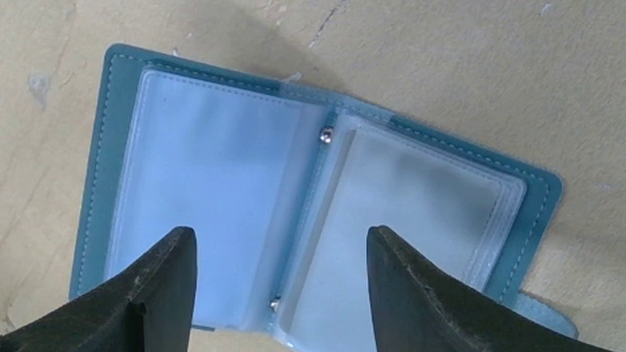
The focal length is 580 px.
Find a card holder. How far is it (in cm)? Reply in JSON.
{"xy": [269, 162], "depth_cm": 20.3}
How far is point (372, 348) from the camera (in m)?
0.207
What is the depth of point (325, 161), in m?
0.205
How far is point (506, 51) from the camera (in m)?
0.178
